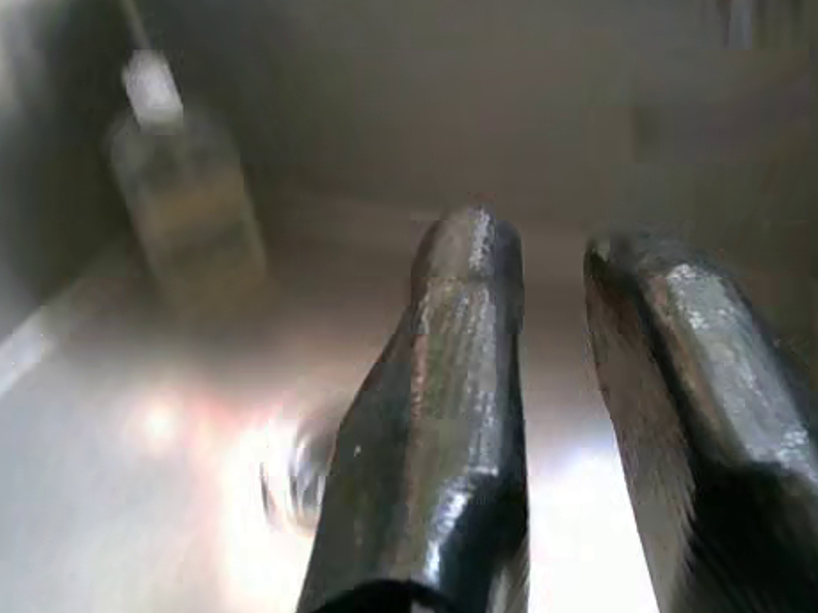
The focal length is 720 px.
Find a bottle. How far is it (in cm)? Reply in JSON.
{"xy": [180, 187], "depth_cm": 46.5}
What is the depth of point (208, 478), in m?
0.42
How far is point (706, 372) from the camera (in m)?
0.06
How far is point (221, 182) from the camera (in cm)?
47.7
